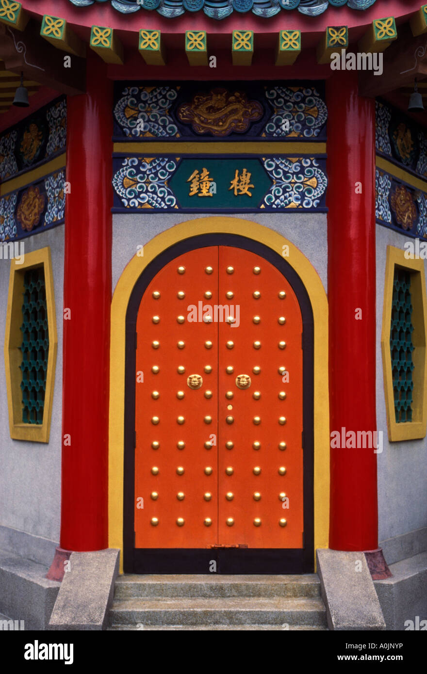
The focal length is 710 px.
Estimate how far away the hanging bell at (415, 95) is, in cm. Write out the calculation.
Opposite edges: (416, 77), (416, 112)
Physical size ≈ 27.6 cm
Size in pixels = 112 − 77 = 35 px
Depth = focal length × physical size / size in pixels = 710 × 27.6 / 35 = 559.9 cm
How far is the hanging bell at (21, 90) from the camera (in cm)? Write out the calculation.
Opposite edges: (22, 72), (12, 104)
Physical size ≈ 26.6 cm
Size in pixels = √((22 − 12)² + (104 − 72)²) = 34 px
Depth = focal length × physical size / size in pixels = 710 × 26.6 / 34 = 555.5 cm
